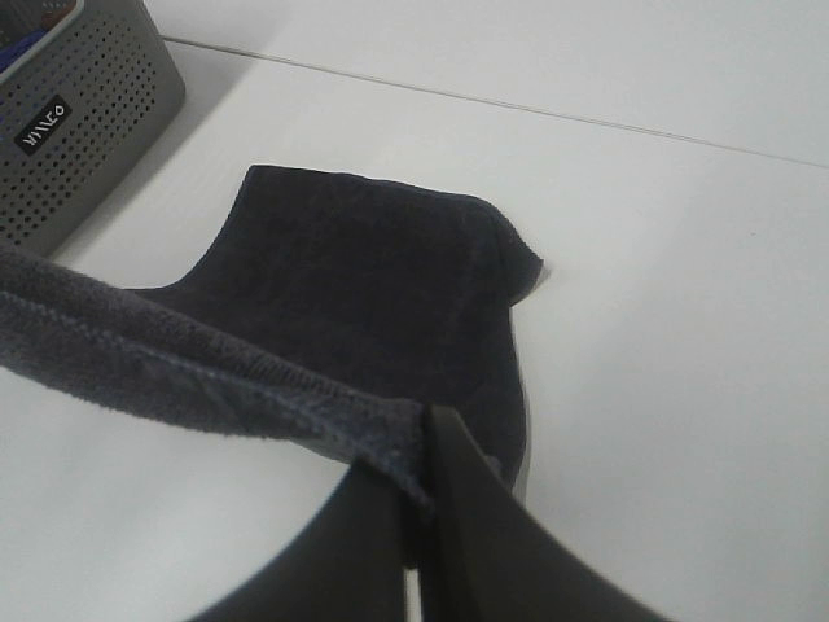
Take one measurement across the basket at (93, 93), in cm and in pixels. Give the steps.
Actual size ≈ 14.3 cm
Edges: (12, 66), (125, 174)
Size in pixels = √((125 - 12)² + (174 - 66)²) = 156 px
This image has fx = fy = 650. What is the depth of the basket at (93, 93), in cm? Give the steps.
Depth = focal length × actual size / size in pixels = 650 × 14.3 / 156 = 59.6 cm
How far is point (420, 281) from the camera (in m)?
0.517
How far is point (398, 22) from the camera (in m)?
0.701
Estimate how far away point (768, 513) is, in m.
0.393
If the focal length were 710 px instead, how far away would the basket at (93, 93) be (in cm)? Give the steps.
Depth = focal length × actual size / size in pixels = 710 × 14.3 / 156 = 65.1 cm
